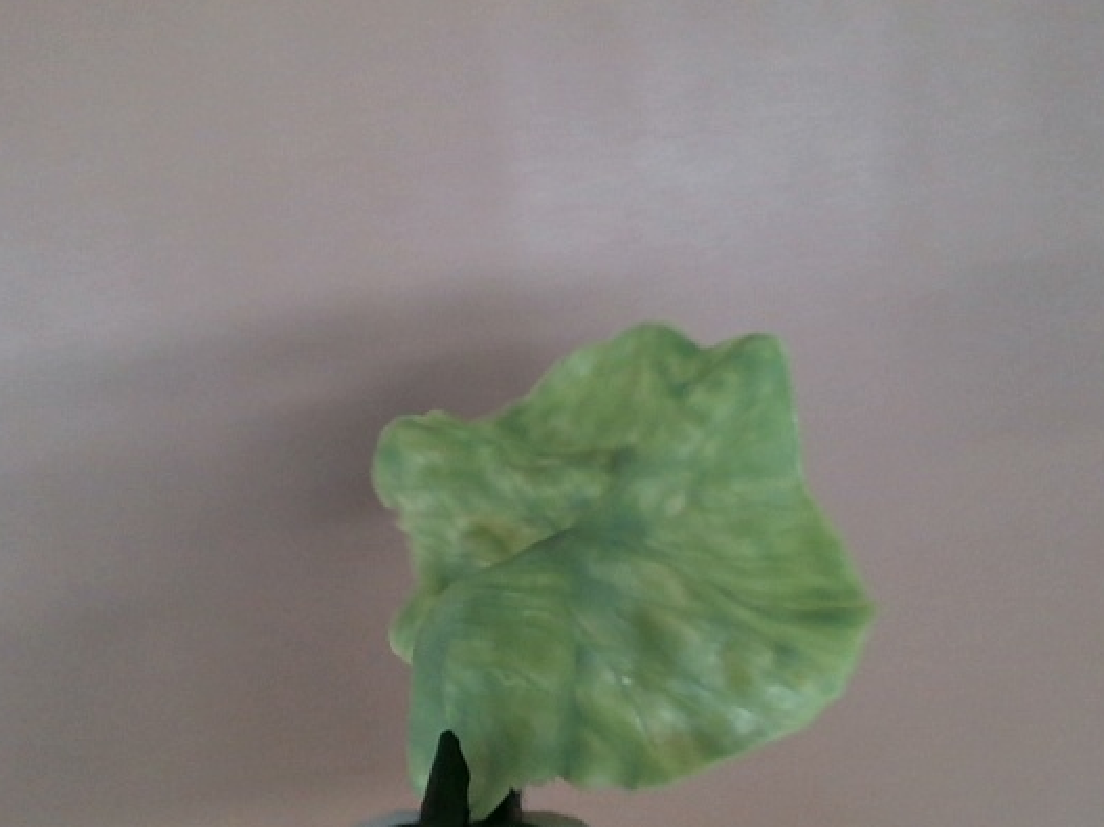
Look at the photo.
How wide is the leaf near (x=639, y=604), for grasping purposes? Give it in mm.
92 millimetres or so.
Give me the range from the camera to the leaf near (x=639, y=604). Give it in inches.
Roughly 5.9 inches.
